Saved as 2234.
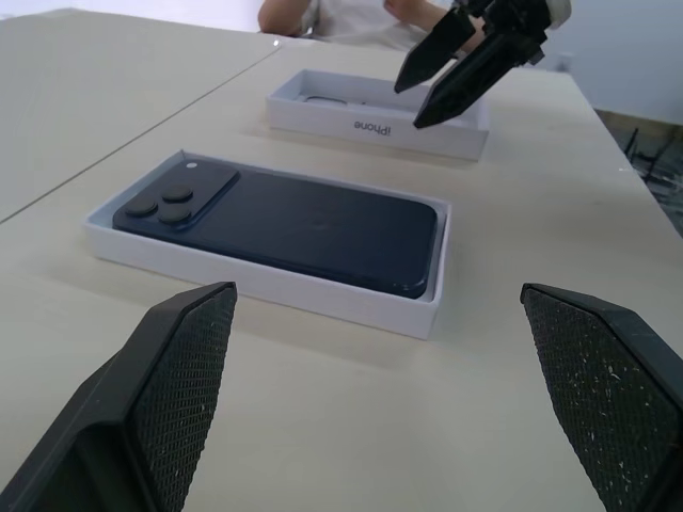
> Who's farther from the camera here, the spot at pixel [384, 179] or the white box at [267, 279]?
spot at pixel [384, 179]
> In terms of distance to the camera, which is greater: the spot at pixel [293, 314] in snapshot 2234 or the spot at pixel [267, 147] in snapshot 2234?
spot at pixel [267, 147] in snapshot 2234
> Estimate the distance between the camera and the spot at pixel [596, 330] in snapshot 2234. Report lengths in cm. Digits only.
7.4
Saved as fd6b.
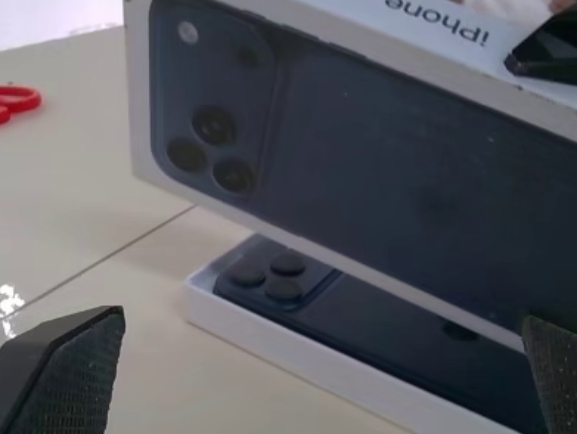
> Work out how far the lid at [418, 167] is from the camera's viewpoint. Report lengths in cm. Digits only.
16.5
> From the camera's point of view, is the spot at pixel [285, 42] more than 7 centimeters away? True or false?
true
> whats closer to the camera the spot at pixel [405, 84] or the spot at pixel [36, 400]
spot at pixel [36, 400]
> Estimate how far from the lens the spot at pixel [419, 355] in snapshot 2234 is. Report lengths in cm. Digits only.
18.4
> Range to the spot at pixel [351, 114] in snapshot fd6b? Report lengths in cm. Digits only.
16.5
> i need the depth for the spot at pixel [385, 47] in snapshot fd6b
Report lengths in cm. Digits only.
15.0
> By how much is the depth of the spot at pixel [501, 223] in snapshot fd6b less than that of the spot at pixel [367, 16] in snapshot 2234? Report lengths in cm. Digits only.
75.4
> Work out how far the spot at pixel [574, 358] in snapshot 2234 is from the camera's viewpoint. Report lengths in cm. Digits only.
8.1
